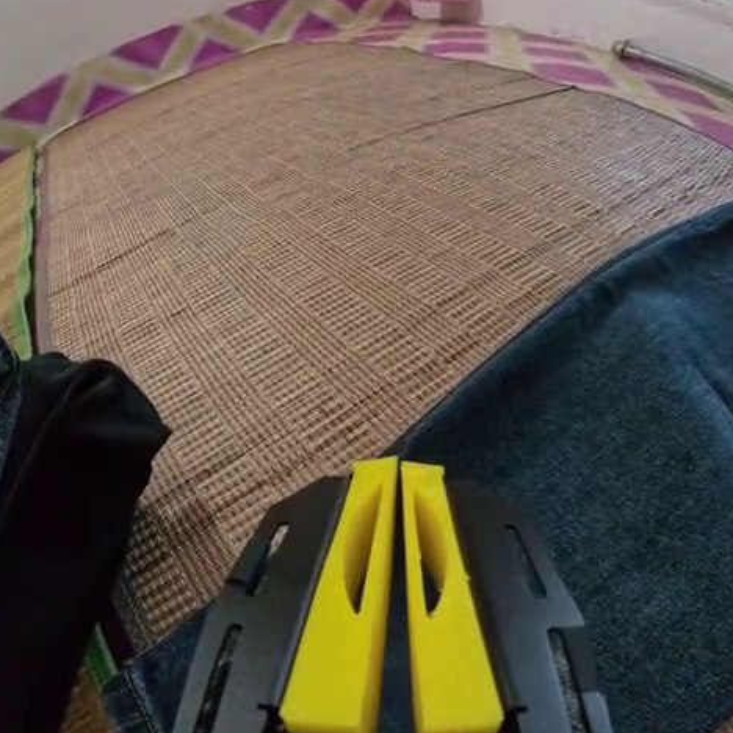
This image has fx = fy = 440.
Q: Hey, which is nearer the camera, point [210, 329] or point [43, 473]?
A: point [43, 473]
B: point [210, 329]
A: A: point [43, 473]
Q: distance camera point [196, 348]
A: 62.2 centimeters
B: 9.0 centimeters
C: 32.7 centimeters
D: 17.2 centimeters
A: C: 32.7 centimeters
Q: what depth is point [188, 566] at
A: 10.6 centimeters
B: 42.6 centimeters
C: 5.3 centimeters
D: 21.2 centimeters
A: D: 21.2 centimeters
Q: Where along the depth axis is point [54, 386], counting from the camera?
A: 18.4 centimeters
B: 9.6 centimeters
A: A: 18.4 centimeters
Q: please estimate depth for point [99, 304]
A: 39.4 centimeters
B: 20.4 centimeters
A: A: 39.4 centimeters
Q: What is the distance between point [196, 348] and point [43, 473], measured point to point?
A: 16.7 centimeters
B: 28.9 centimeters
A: A: 16.7 centimeters
